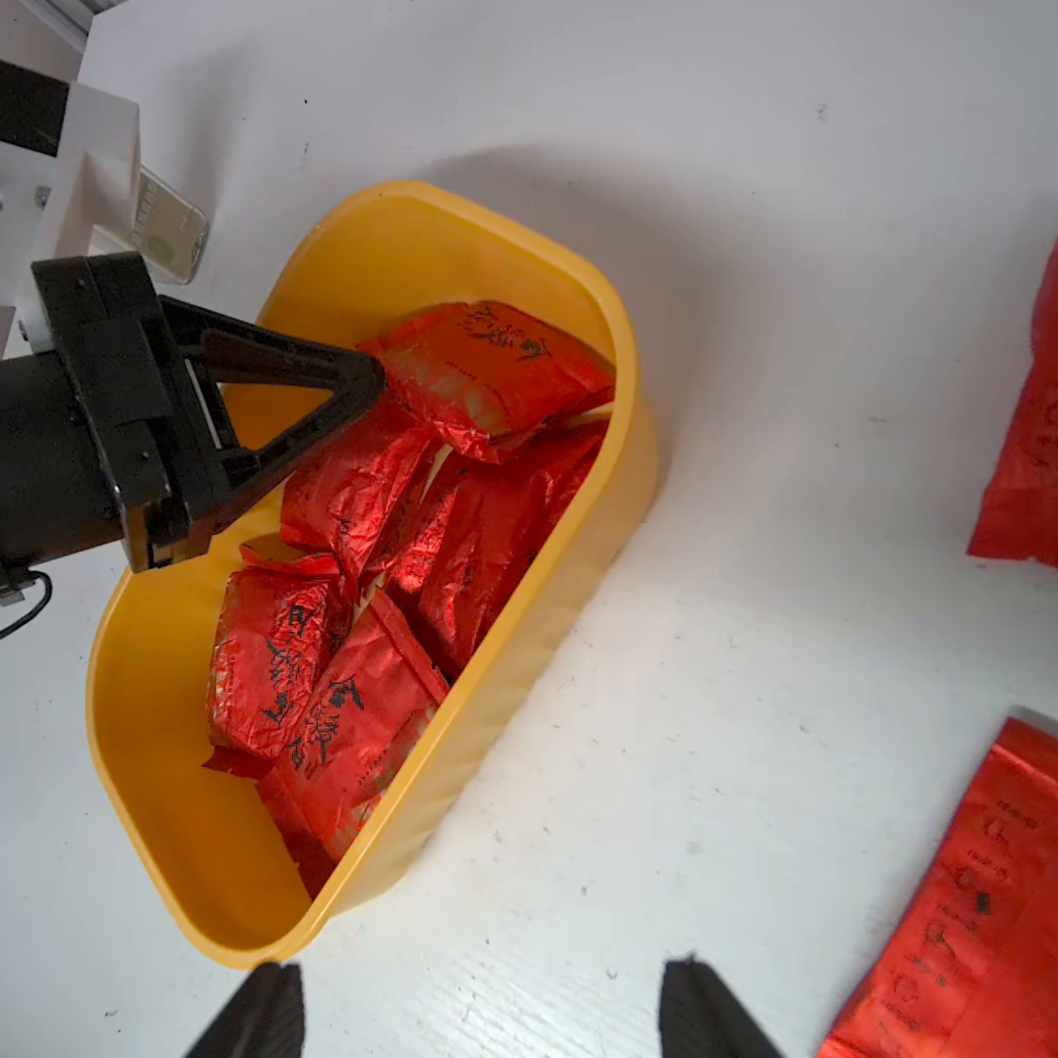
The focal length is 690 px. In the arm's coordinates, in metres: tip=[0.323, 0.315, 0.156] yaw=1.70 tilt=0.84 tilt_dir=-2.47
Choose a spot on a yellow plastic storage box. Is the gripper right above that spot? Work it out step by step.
Yellow plastic storage box: at (405, 250)
Where the gripper would land: (711, 873)
Gap right in the picture ≈ -0.086 m
Gap up in the picture ≈ 0.207 m
Picture right, in the arm's axes = (cos(yaw), sin(yaw)) = (cos(1.70), sin(1.70)) = (-0.129, 0.992)
Picture up, in the arm's axes = (-sin(yaw), cos(yaw)) = (-0.992, -0.129)
Move = gap right × picture right + gap up × picture up = -0.086 × (-0.129, 0.992) + 0.207 × (-0.992, -0.129) = (-0.194, -0.112) m
Target = tip + move = (0.323, 0.315) + (-0.194, -0.112) = (0.129, 0.203) m
Distance to move = √((-0.194)² + (-0.112)²) = 0.224 m
Lined up (within 0.02 m)? 0.224 ≥ 0.02, so no
